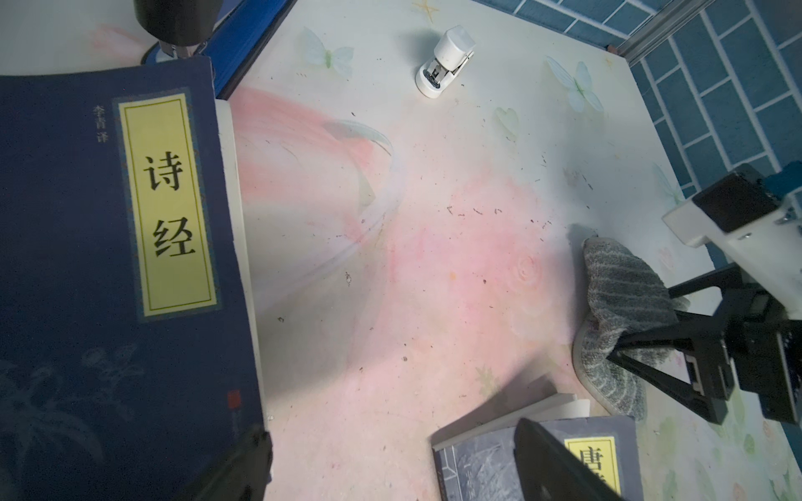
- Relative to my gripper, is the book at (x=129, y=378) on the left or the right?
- Left.
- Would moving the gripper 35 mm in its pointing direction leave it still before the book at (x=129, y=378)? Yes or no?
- No.
